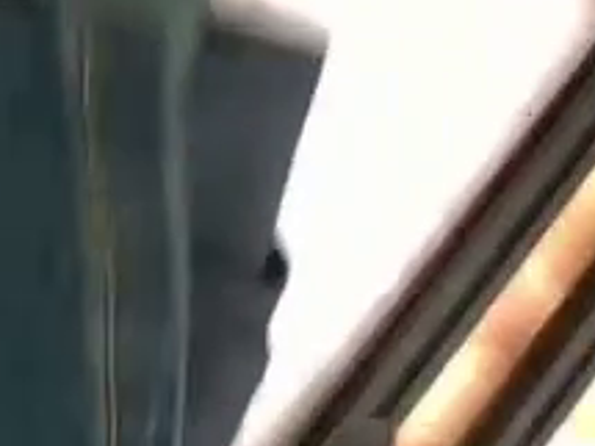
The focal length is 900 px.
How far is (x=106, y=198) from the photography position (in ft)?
0.698

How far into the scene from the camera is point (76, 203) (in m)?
0.210

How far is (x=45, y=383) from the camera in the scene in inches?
8.53

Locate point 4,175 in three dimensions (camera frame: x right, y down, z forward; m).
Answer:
(-0.061, -0.009, 0.204)

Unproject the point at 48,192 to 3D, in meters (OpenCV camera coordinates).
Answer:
(-0.053, -0.006, 0.207)

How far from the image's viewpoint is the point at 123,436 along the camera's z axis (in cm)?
22.8

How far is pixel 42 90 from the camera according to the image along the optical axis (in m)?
0.202

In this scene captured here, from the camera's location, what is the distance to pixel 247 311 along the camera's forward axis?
0.261m

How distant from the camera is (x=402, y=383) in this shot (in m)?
0.307

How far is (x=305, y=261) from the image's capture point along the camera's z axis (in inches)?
11.45

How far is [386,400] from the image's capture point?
0.305 meters
